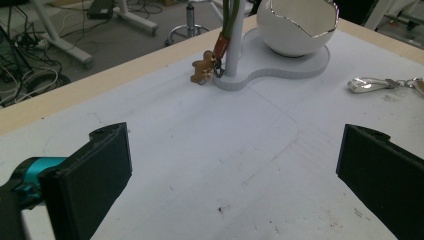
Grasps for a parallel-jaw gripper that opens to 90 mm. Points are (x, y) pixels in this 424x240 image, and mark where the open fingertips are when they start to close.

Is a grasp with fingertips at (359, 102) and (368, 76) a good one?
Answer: Yes

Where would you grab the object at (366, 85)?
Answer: [[360, 76], [377, 101]]

